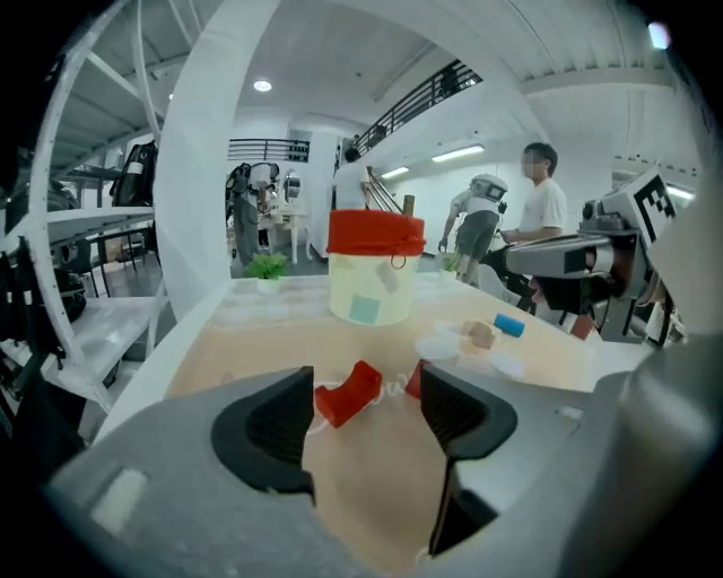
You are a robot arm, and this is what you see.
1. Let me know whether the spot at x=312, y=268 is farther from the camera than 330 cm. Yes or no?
No
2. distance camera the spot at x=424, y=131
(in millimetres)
Somewhere near 2359 mm.
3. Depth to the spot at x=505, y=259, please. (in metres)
Approximately 0.143 m.
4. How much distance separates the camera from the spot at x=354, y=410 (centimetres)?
About 12.8 cm from the camera.
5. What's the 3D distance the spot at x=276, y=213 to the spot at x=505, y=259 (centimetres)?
278.6 cm
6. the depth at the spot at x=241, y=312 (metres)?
I'd say 0.284 m.
